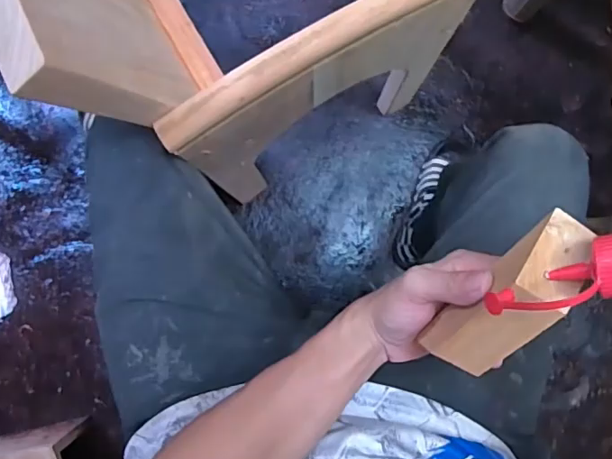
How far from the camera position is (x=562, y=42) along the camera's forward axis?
1.106 m

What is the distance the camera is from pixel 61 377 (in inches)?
42.84

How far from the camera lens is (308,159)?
108.4 cm

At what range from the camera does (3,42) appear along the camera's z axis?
0.304 meters

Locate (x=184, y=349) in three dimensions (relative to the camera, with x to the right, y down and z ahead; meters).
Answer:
(-0.112, 0.105, 0.487)

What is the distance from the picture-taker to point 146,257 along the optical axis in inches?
19.80

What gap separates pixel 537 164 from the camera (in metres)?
0.511

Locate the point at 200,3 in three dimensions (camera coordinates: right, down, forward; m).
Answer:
(-0.253, -0.501, 1.153)

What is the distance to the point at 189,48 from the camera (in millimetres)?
655

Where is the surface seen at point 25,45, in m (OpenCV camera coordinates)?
(-0.179, -0.115, 0.301)

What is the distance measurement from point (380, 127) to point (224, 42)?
374 millimetres

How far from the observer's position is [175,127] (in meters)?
0.493

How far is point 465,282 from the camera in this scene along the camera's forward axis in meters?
0.328
